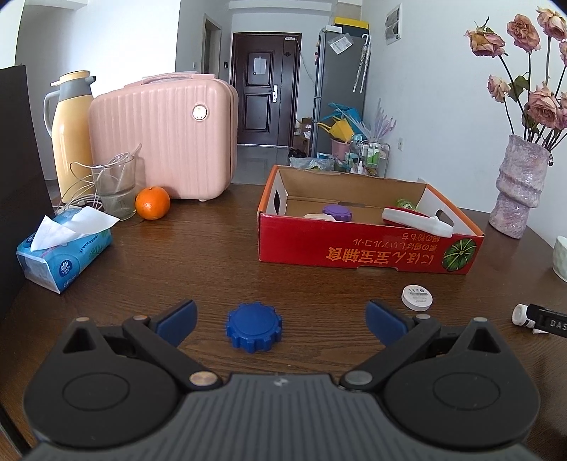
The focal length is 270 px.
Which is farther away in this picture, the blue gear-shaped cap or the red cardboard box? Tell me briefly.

The red cardboard box is more distant.

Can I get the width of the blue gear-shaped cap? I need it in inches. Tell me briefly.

Around 2.1 inches, I'd say.

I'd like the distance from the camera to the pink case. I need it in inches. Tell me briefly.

I'd estimate 17.4 inches.

